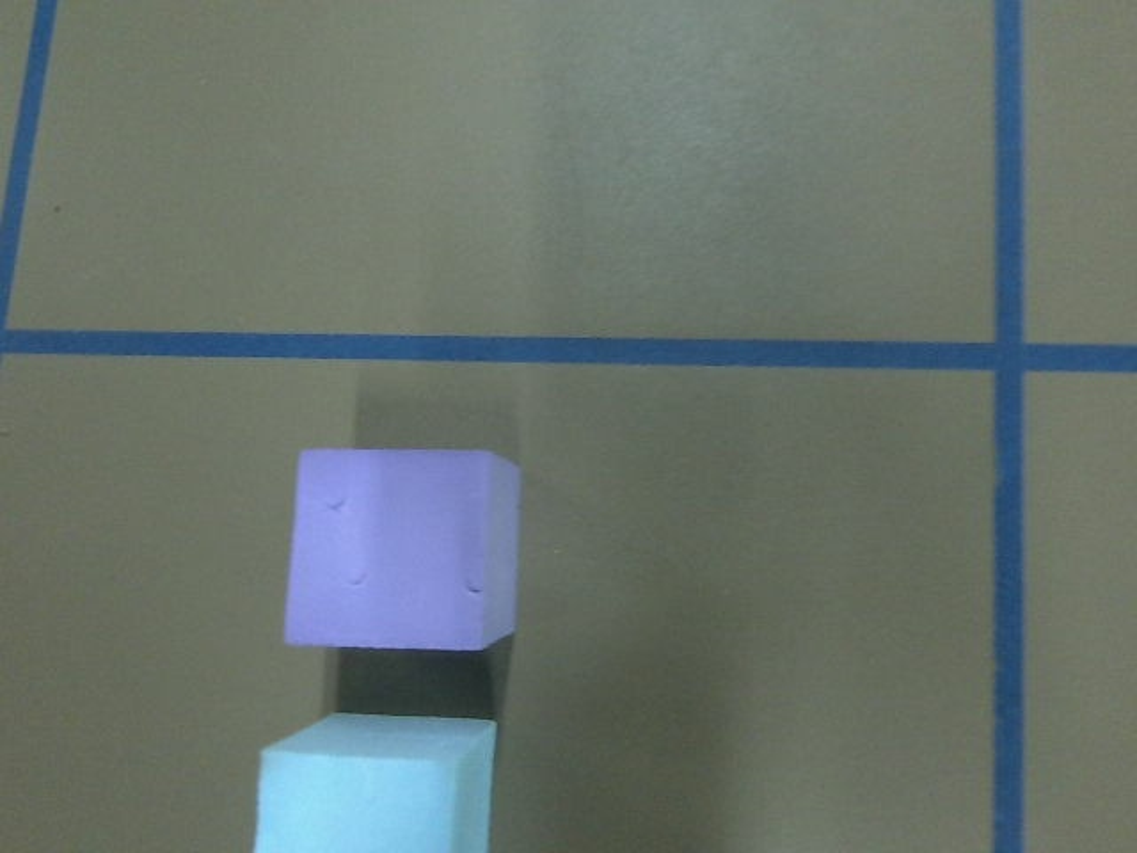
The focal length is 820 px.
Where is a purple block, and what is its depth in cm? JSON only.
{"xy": [404, 534], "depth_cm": 24.9}
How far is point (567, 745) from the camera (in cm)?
29.5
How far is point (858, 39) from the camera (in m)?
0.319
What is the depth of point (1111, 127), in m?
0.305
